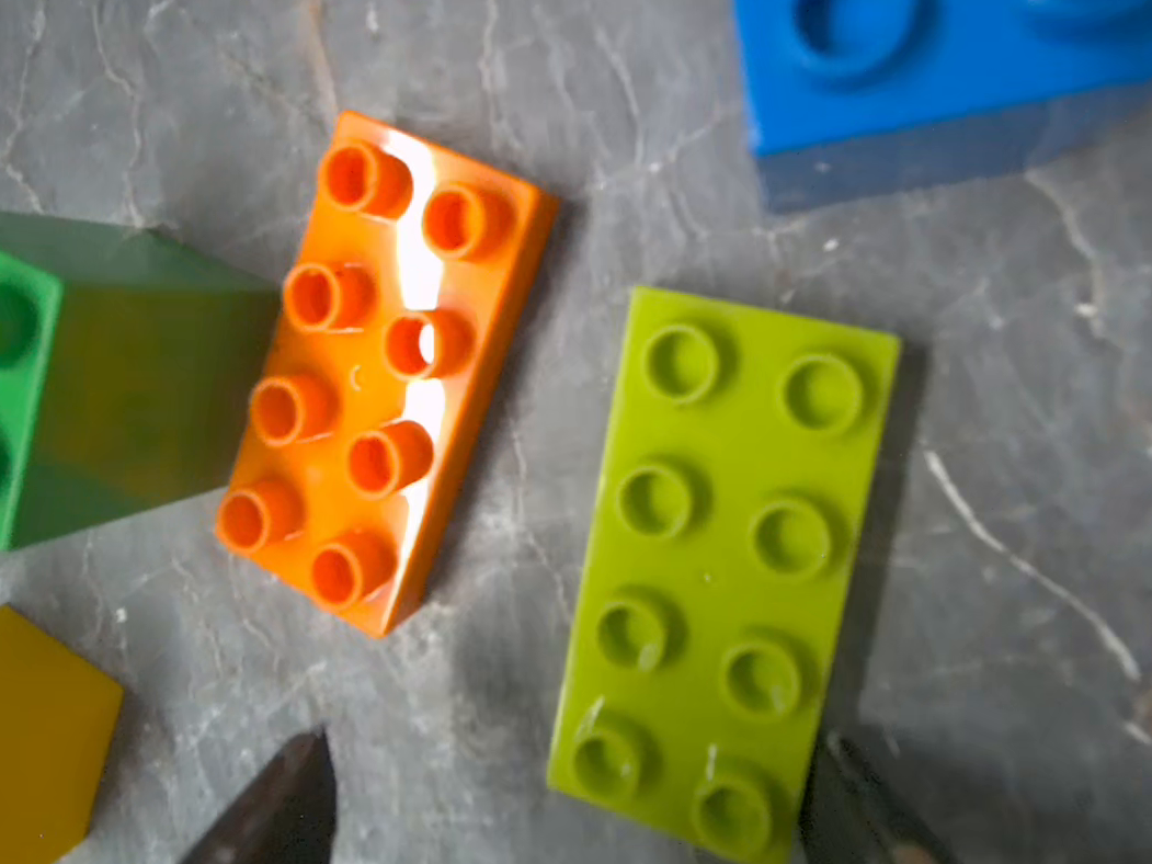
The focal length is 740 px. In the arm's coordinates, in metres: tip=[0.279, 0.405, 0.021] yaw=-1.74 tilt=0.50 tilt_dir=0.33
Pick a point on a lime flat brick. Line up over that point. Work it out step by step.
Lime flat brick: at (723, 580)
Where the gripper would land: (582, 771)
Error right in the picture ≈ 0.018 m
Error up in the picture ≈ 0.025 m
Picture right, in the arm's axes = (cos(yaw), sin(yaw)) = (cos(-1.74), sin(-1.74)) = (-0.168, -0.986)
Picture up, in the arm's axes = (-sin(yaw), cos(yaw)) = (0.986, -0.168)
Move = error right × picture right + error up × picture up = 0.018 × (-0.168, -0.986) + 0.025 × (0.986, -0.168) = (0.022, -0.022) m
Goal = tip + move = (0.279, 0.405) + (0.022, -0.022) = (0.301, 0.383) m
Distance to move = √(0.022² + (-0.022)²) = 0.031 m
Lined up already (within 0.02 m)? 0.031 ≥ 0.02, so no
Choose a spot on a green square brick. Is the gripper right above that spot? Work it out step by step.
Green square brick: at (16, 374)
Where the gripper would land: (582, 771)
Error right in the picture ≈ -0.062 m
Error up in the picture ≈ 0.047 m
Picture right, in the arm's axes = (cos(yaw), sin(yaw)) = (cos(-1.74), sin(-1.74)) = (-0.168, -0.986)
Picture up, in the arm's axes = (-sin(yaw), cos(yaw)) = (0.986, -0.168)
Move = error right × picture right + error up × picture up = -0.062 × (-0.168, -0.986) + 0.047 × (0.986, -0.168) = (0.057, 0.053) m
Goal = tip + move = (0.279, 0.405) + (0.057, 0.053) = (0.336, 0.458) m
Distance to move = √(0.057² + 0.053²) = 0.078 m
Lined up (within 0.02 m)? 0.078 ≥ 0.02, so no
